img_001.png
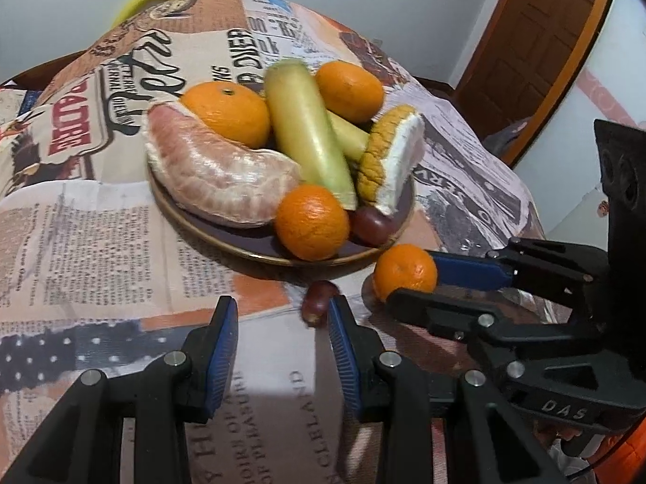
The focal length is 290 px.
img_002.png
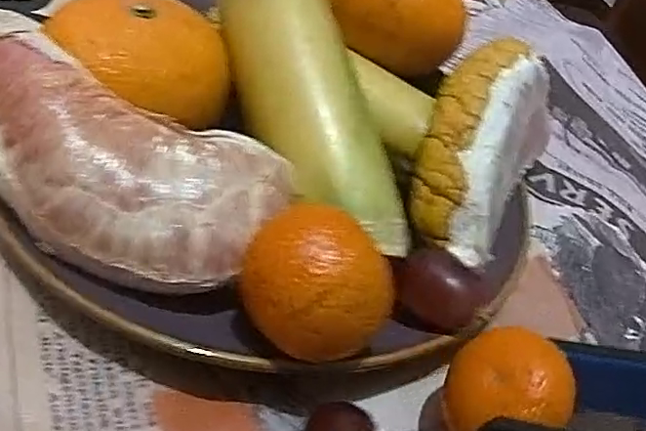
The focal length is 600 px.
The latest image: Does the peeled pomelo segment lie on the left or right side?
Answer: left
